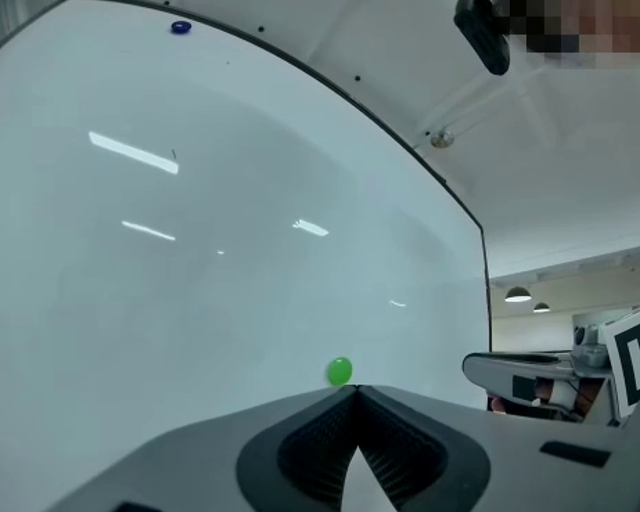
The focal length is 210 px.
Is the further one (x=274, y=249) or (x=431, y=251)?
(x=431, y=251)

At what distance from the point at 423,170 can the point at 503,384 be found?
42.7cm

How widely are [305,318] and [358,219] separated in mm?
143

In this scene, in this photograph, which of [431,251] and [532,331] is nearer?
[431,251]

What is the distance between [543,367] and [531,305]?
239.87 inches

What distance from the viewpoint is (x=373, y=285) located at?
0.25 meters

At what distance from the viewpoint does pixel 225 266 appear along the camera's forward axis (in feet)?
0.57

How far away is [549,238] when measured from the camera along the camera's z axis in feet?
5.69

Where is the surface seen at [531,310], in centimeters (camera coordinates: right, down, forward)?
(515.1, 123.9, 342.5)

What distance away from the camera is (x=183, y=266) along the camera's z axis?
0.16 meters

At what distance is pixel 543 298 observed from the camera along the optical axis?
3.21 meters

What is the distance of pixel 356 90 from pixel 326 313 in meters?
2.51

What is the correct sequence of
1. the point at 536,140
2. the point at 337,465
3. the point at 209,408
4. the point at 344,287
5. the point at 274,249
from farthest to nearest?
the point at 536,140 → the point at 344,287 → the point at 274,249 → the point at 209,408 → the point at 337,465

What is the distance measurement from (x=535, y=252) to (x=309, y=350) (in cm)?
324.4

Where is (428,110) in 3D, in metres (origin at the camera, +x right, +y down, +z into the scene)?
(1.126, -1.690, 1.925)

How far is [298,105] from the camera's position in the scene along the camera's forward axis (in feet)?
0.85

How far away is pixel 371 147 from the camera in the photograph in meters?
0.32

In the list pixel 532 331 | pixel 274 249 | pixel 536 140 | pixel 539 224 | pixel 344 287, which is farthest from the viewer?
pixel 532 331

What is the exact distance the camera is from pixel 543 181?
1840 mm

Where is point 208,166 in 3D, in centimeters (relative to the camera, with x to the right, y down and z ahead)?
(-10.4, -8.3, 18.5)

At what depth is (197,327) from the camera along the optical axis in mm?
150

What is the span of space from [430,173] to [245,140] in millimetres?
395

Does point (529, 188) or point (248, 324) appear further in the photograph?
point (529, 188)
